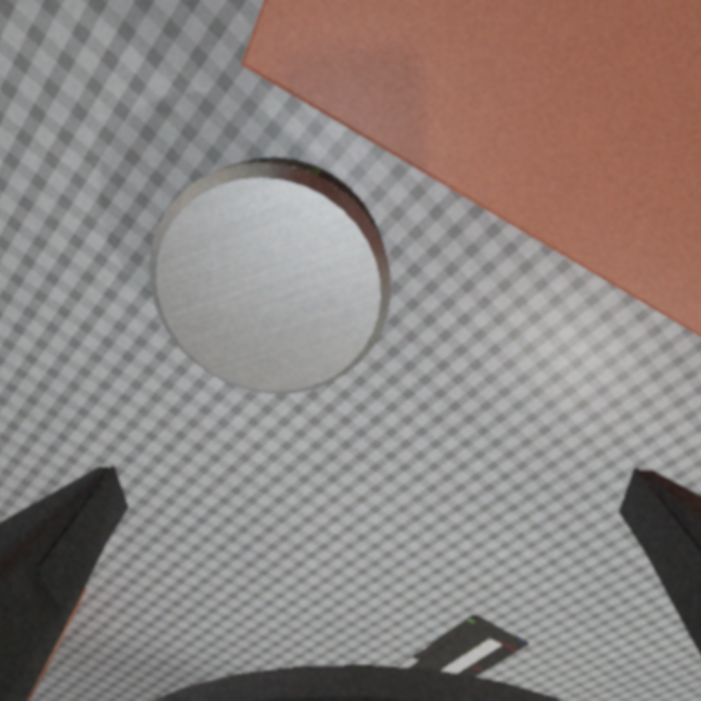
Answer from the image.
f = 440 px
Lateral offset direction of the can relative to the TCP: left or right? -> left
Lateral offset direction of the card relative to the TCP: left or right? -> right
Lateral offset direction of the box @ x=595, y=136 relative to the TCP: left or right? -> right
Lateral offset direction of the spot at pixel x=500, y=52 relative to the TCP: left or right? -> right
